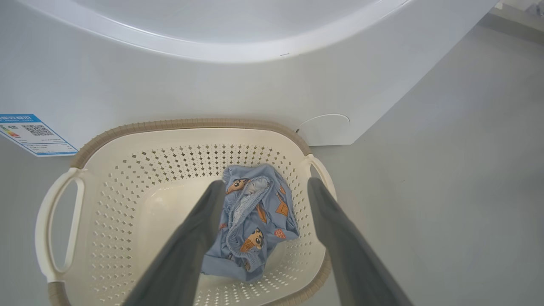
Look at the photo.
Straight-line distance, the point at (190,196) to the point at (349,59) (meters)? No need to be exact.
About 0.33 m
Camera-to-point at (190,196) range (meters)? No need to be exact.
About 0.37 m
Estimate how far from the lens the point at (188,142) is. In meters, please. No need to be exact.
About 0.30 m
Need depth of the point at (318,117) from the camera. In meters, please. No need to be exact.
About 0.35 m
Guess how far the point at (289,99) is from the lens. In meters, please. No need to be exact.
About 0.29 m
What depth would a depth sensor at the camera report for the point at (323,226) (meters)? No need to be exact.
About 0.08 m
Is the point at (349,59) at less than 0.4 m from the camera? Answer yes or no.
Yes
